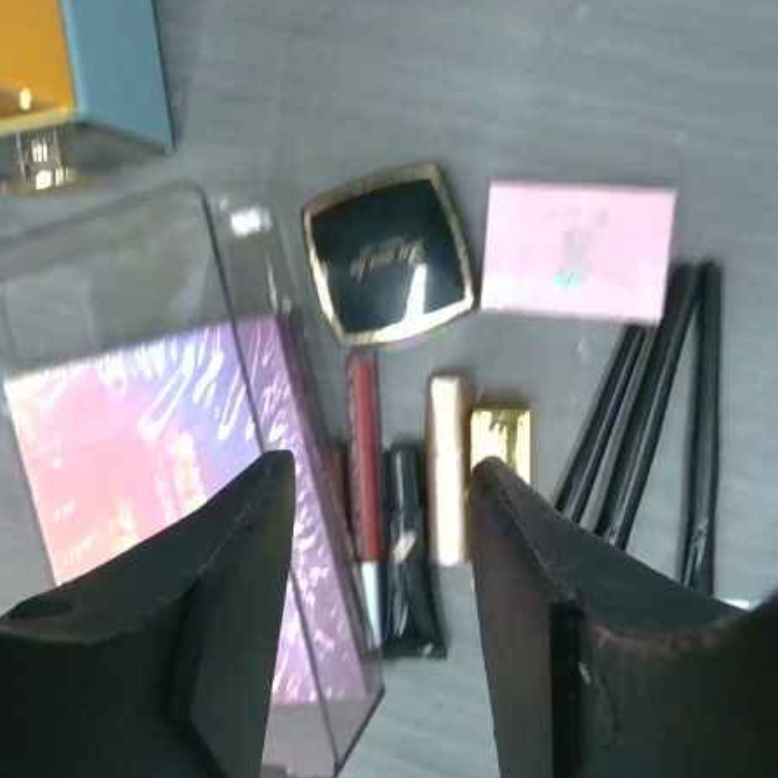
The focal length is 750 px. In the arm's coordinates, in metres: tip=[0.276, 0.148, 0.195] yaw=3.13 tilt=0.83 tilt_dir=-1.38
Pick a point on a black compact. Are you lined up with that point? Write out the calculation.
Black compact: pixel (382, 231)
Where the gripper would land if lowered vertically: (468, 395)
Gap right in the image ≈ -0.035 m
Gap up in the image ≈ 0.068 m
Image right, in the arm's axes = (cos(yaw), sin(yaw)) = (cos(3.13), sin(3.13)) = (-1.000, 0.012)
Image up, in the arm's axes = (-sin(yaw), cos(yaw)) = (-0.012, -1.000)
Move = gap right × image right + gap up × image up = -0.035 × (-1.000, 0.012) + 0.068 × (-0.012, -1.000) = (0.034, -0.068) m
New position = tip + move = (0.276, 0.148) + (0.034, -0.068) = (0.310, 0.080) m
Distance to move = √(0.034² + (-0.068)²) = 0.076 m
Lined up (within 0.02 m)? 0.076 ≥ 0.02, so no
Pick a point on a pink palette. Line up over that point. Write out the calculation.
Pink palette: pixel (577, 247)
Where the gripper would land if lowered vertically: (468, 395)
Gap right in the image ≈ 0.043 m
Gap up in the image ≈ 0.062 m
Image right, in the arm's axes = (cos(yaw), sin(yaw)) = (cos(3.13), sin(3.13)) = (-1.000, 0.012)
Image up, in the arm's axes = (-sin(yaw), cos(yaw)) = (-0.012, -1.000)
Move = gap right × image right + gap up × image up = 0.043 × (-1.000, 0.012) + 0.062 × (-0.012, -1.000) = (-0.044, -0.061) m
New position = tip + move = (0.276, 0.148) + (-0.044, -0.061) = (0.232, 0.087) m
Distance to move = √((-0.044)² + (-0.061)²) = 0.075 m
Lined up before moving (within 0.02 m)? 0.075 ≥ 0.02, so no
